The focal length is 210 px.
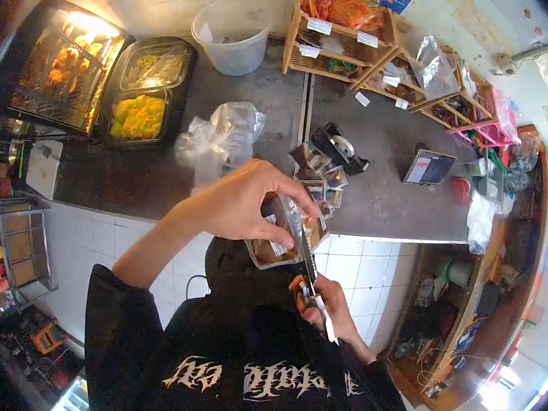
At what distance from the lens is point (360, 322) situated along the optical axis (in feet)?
5.38

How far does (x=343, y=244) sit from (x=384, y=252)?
0.44m

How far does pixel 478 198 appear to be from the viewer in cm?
77.4

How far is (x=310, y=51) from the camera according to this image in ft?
1.64

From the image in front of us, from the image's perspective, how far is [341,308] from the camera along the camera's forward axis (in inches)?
10.87

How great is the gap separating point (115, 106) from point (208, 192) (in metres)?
0.78

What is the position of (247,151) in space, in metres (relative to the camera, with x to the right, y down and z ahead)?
(-0.083, -0.171, 0.654)

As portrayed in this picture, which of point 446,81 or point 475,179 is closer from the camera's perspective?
point 446,81

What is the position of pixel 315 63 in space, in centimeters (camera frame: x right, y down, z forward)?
(15.8, -55.7, 67.9)

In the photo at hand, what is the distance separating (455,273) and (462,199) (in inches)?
37.83

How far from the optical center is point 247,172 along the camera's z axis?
0.20 meters

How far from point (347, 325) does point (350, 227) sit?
0.50 meters

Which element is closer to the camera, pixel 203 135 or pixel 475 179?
pixel 203 135

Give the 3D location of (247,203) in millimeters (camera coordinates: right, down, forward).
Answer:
(-26, -2, 202)

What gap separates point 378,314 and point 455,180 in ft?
4.83

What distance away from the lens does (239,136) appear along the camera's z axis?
62.6cm

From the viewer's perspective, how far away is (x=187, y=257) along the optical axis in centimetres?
151.8

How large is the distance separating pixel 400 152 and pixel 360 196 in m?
0.29

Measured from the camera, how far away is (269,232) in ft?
0.73

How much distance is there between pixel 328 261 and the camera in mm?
1590
